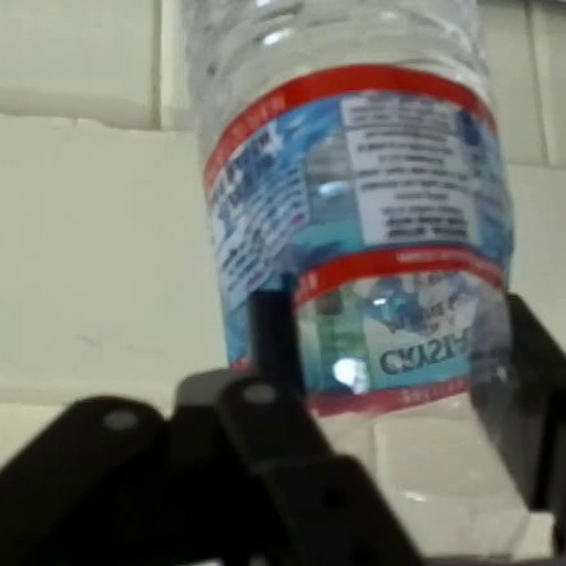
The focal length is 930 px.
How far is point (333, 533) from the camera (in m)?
0.09
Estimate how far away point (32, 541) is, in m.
0.10
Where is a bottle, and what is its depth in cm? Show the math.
Position in the image: (336, 71)
Opposite edges: (198, 130), (486, 88)
Size in the image = sqrt((486 - 198)^2 + (130 - 88)^2) = 291 px
Physical size: about 5.5 cm
Distance = focal length * physical size / size in the image = 930 * 5.5 / 291 = 17.6 cm
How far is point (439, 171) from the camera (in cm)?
15.8
